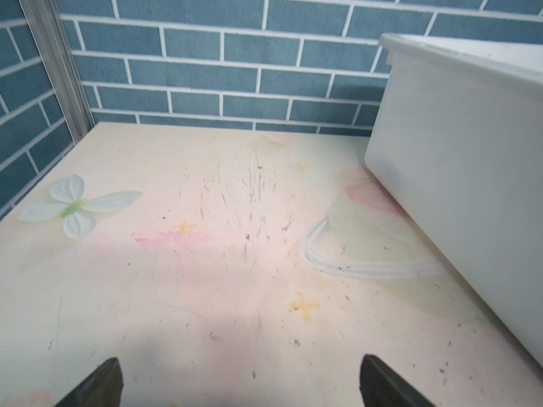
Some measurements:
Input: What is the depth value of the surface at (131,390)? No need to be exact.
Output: Around 13 cm.
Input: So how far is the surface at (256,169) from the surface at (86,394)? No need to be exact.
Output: roughly 30 cm
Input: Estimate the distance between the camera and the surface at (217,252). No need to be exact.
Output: Roughly 22 cm from the viewpoint.
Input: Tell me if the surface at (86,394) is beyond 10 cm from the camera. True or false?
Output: false
